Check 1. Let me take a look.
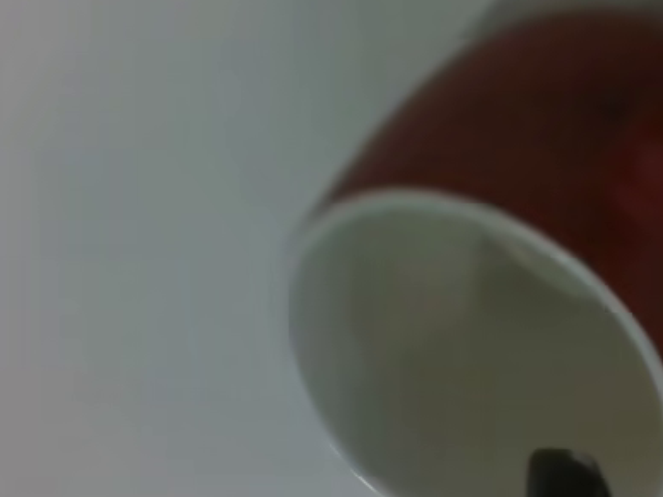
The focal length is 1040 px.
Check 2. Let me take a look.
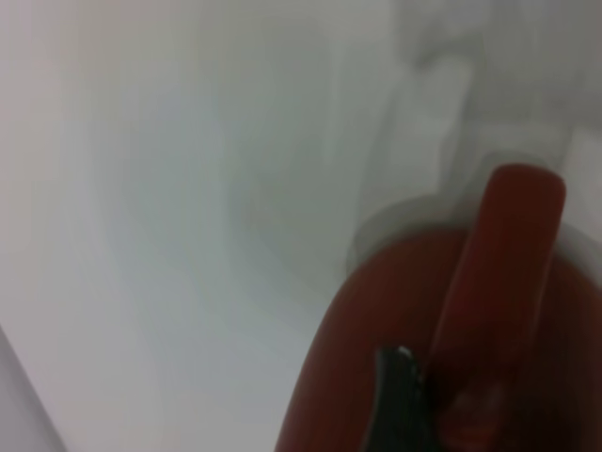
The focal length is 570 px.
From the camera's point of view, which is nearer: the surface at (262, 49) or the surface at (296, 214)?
The surface at (262, 49)

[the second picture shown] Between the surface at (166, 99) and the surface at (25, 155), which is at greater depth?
The surface at (25, 155)

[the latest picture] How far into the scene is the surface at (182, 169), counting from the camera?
18.0 cm

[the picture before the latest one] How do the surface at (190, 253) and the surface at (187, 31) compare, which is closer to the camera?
The surface at (187, 31)

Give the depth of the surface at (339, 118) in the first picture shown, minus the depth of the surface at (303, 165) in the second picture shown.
9.7 cm

